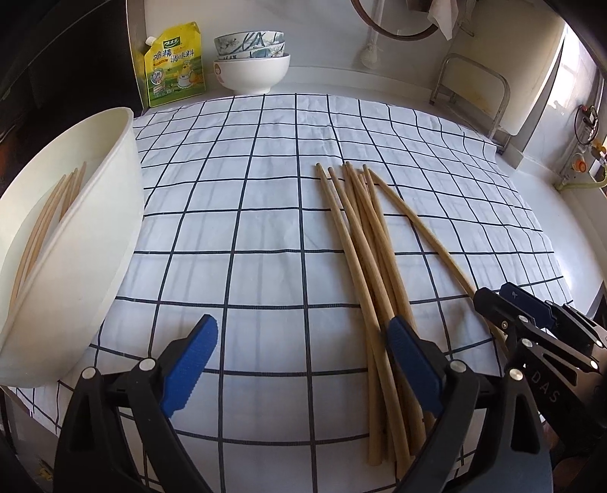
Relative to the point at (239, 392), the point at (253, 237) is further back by 5.6 centimeters.
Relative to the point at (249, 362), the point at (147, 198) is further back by 6.5 centimeters.
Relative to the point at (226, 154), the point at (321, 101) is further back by 6.9 centimeters.
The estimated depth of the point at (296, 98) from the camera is 28.5 centimeters.
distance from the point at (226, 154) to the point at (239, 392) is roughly 21.5 centimeters
